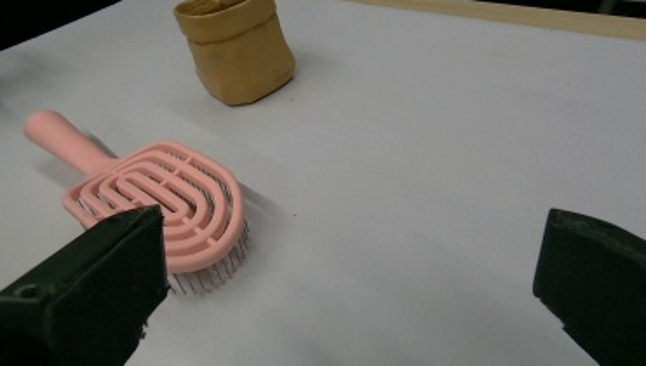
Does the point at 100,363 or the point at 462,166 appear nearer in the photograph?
the point at 100,363

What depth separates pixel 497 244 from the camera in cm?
19.1

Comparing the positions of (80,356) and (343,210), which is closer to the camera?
(80,356)

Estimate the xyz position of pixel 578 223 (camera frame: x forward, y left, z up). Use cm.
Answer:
(7.3, -4.8, -0.8)

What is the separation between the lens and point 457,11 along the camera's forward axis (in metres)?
0.452

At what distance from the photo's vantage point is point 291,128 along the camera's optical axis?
0.948 ft

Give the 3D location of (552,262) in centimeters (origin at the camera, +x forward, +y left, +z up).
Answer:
(7.8, -4.7, -1.6)

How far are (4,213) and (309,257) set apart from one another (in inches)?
9.17

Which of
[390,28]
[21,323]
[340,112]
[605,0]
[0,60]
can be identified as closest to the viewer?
[21,323]

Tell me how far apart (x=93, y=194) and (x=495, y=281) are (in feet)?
0.717

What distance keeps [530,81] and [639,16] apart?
1.522m

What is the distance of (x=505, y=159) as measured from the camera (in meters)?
0.233

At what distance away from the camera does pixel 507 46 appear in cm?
33.2

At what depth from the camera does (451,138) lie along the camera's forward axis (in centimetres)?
25.4

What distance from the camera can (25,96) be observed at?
40.1cm

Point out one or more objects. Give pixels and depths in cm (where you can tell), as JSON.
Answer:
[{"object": "small tan paper-like pouch", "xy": [237, 51], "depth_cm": 28.8}, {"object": "pink hairbrush", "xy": [155, 196]}]

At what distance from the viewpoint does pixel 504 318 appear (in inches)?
6.49

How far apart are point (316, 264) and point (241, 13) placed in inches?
7.53
